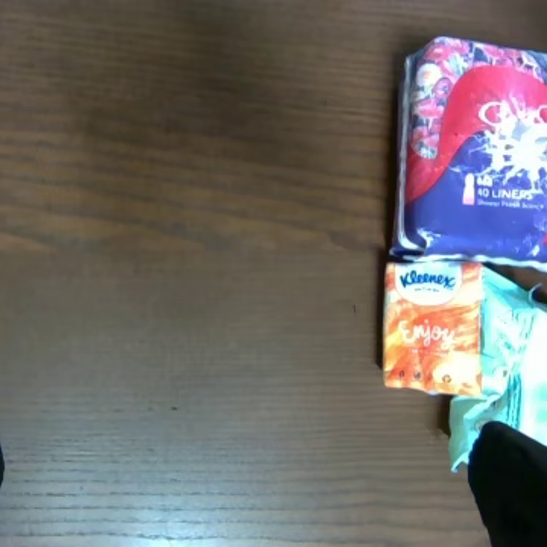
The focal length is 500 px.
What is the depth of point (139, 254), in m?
0.29
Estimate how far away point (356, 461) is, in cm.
30.0
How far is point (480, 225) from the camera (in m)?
0.26
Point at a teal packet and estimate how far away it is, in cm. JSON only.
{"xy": [531, 331], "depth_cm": 28.5}
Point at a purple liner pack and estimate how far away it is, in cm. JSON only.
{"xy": [511, 154], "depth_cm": 26.4}
